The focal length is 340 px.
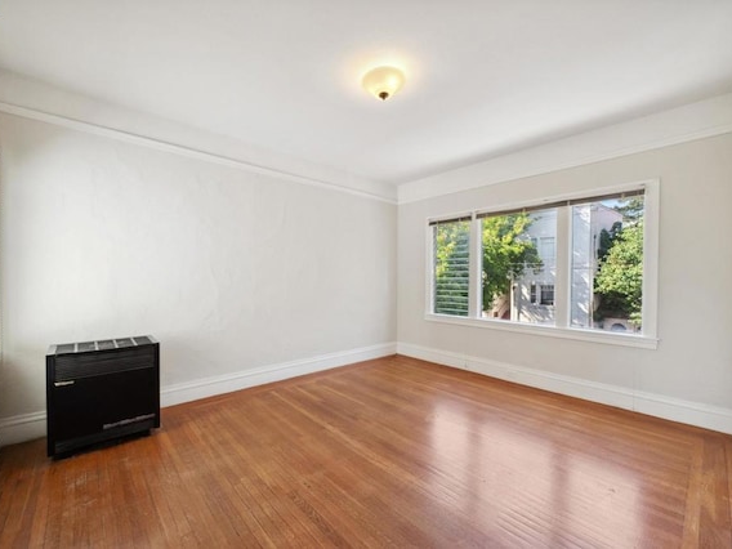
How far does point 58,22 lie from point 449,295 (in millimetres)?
4530

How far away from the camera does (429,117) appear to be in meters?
3.15

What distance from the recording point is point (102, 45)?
7.06 ft

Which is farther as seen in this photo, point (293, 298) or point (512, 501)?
point (293, 298)

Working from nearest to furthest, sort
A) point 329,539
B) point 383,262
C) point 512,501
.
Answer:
point 329,539 < point 512,501 < point 383,262

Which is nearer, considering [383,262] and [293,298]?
[293,298]

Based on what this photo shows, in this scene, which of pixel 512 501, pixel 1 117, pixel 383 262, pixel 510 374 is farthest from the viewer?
pixel 383 262

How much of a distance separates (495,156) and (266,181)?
2.74m

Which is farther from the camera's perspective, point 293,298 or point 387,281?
point 387,281

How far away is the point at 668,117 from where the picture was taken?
3087mm

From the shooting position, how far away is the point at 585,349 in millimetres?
3589

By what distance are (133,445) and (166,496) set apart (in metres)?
0.82

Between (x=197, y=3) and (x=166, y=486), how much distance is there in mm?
2750

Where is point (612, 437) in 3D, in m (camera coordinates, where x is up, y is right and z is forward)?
(-1.27, 1.92, 2.75)

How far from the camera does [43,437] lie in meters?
2.54

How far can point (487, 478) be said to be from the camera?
218cm

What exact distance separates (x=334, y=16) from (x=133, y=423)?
312 cm

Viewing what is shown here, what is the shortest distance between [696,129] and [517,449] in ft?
9.88

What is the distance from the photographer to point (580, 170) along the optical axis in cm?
362

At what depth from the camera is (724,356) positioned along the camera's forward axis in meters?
2.87

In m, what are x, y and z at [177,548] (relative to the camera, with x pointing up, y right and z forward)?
(-1.27, -0.88, 1.56)

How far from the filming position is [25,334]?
8.24 feet

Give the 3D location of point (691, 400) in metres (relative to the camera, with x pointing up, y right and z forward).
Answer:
(-1.06, 2.74, 3.00)
